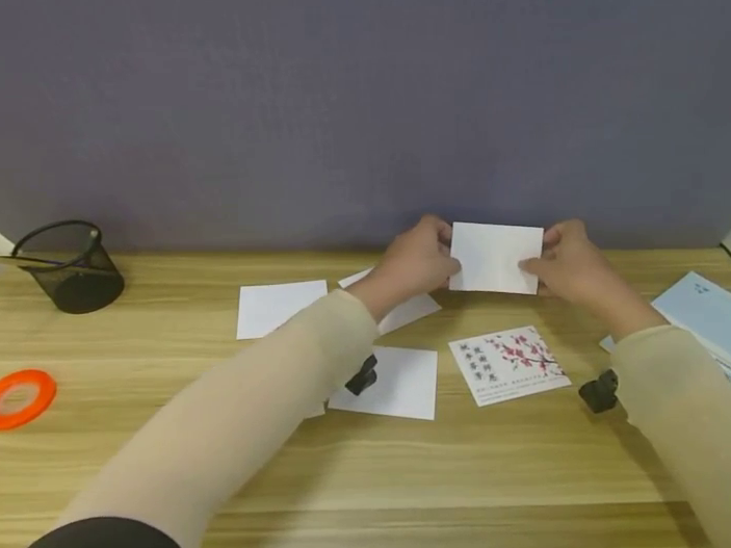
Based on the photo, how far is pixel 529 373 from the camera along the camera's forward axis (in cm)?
54.1

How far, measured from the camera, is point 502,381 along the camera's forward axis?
53.2 centimetres

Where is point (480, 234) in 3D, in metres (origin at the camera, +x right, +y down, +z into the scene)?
(0.137, -0.053, 0.573)

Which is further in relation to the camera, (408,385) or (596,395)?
(408,385)

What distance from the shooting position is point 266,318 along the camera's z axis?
1.956 feet

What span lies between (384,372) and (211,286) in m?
0.259

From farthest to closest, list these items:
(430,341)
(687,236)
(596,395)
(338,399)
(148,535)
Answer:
(687,236) → (430,341) → (338,399) → (596,395) → (148,535)

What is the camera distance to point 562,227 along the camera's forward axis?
1.835ft

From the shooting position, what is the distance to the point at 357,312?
418 millimetres

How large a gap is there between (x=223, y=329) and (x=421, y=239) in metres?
0.270

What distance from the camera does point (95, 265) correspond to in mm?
609

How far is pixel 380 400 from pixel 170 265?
353mm

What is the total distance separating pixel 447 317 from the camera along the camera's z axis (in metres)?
0.601

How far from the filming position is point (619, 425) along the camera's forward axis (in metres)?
0.494

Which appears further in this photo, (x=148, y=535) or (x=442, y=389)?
(x=442, y=389)

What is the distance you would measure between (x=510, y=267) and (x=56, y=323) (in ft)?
1.785

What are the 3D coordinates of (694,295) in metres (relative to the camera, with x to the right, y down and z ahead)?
(0.422, 0.031, 0.611)

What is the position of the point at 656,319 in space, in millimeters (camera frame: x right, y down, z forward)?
(257, 45, 424)

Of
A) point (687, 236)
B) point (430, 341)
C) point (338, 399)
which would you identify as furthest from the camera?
point (687, 236)

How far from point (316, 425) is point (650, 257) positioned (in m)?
0.530

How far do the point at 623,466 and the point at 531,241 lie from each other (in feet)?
0.893

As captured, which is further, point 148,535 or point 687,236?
point 687,236

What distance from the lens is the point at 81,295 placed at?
0.612 metres
